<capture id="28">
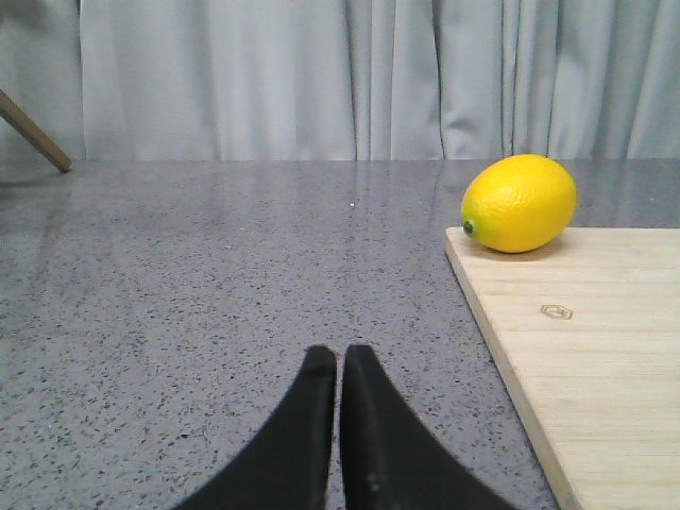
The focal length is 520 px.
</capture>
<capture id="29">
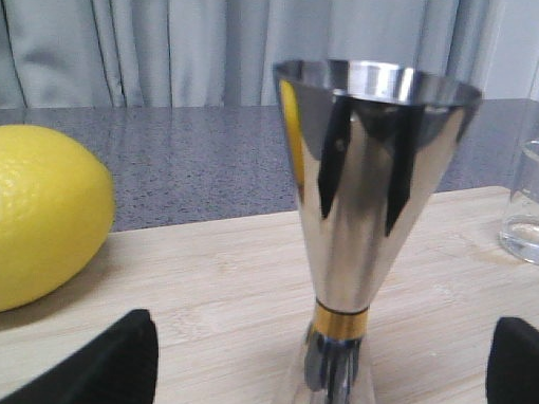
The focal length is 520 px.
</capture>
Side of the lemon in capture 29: left.
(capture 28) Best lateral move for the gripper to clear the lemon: left.
